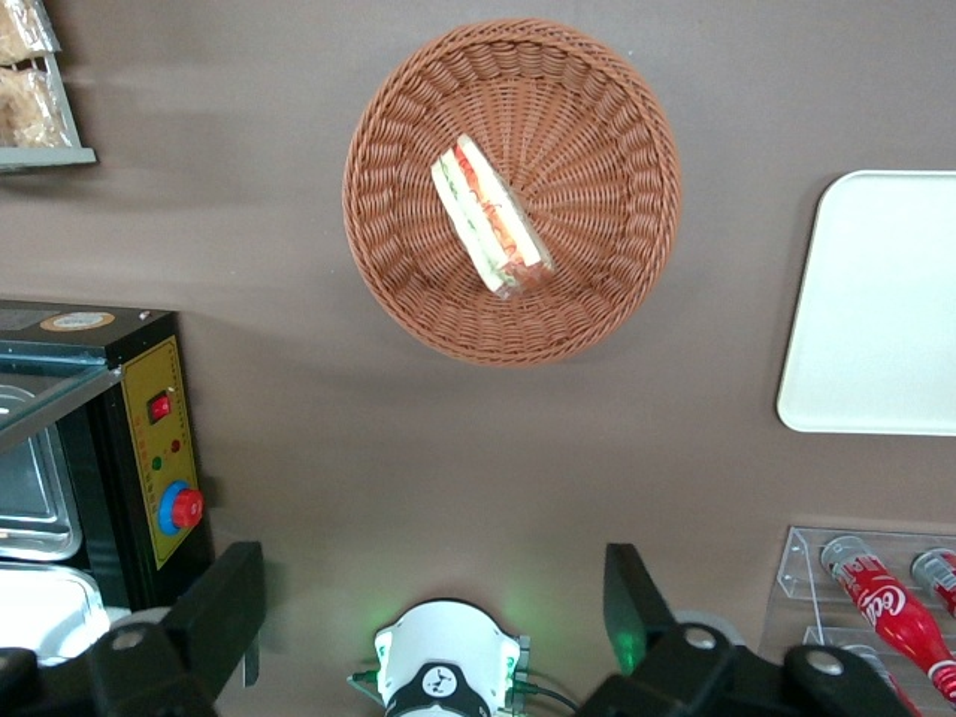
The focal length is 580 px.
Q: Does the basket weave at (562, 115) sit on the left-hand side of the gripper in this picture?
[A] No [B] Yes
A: A
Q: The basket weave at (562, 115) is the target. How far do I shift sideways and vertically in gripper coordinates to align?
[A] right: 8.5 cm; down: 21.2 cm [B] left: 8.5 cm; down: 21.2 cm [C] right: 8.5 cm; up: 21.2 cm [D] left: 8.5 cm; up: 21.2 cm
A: C
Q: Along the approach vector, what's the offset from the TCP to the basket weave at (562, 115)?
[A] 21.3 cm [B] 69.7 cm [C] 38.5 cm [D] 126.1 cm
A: C
